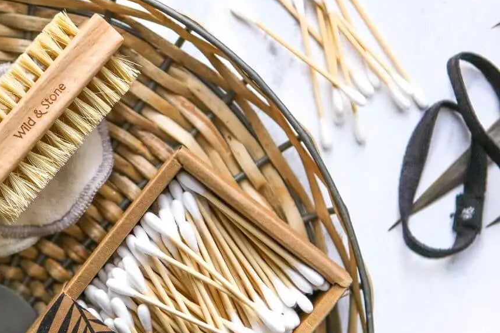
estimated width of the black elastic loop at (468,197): 44 millimetres
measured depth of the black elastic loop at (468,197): 559 millimetres
